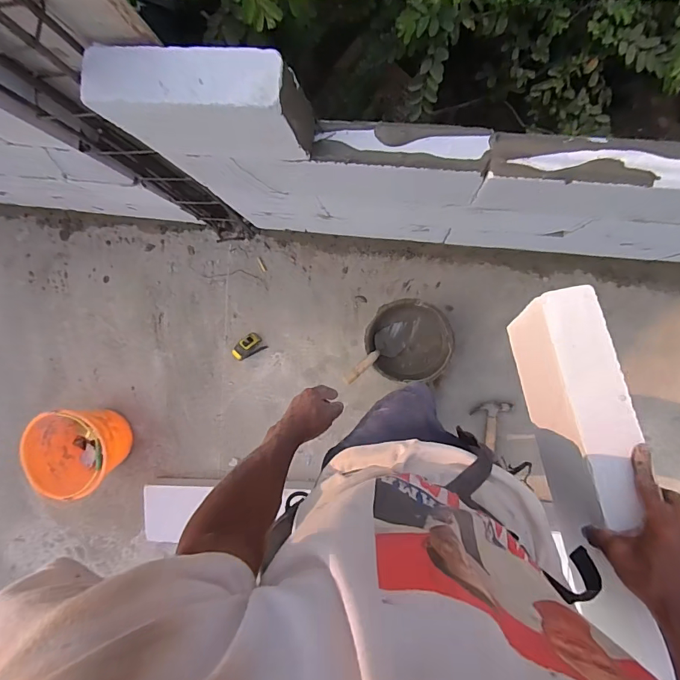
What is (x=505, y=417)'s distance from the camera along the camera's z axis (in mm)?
1277

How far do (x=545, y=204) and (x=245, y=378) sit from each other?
998 mm

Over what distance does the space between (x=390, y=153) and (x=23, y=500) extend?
175.0cm

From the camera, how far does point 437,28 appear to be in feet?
7.616

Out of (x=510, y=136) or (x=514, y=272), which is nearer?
(x=510, y=136)

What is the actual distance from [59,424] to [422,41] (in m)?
2.569

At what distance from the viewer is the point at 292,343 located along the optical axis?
1388 mm

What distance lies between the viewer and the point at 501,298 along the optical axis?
127.4 cm

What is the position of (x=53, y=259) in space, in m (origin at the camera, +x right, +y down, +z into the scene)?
(-0.965, -0.273, 1.422)

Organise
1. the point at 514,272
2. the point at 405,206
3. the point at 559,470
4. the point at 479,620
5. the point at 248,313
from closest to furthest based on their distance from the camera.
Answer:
1. the point at 479,620
2. the point at 559,470
3. the point at 405,206
4. the point at 514,272
5. the point at 248,313

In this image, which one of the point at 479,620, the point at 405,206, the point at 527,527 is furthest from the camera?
the point at 405,206

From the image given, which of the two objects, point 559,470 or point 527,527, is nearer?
point 527,527

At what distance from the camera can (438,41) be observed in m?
2.376

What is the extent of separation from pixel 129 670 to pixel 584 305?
0.605 metres

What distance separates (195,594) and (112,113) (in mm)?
670

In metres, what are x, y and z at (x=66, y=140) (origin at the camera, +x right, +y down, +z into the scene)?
(-0.482, -0.352, 0.743)

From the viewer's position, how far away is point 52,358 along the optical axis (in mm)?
1469

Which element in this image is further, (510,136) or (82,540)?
(82,540)

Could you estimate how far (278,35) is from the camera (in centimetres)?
200.7

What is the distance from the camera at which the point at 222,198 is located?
1040 millimetres

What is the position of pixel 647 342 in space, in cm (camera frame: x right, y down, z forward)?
(94.3, 0.6, 129.4)

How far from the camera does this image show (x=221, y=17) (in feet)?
5.880

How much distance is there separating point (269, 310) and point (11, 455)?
108.1cm
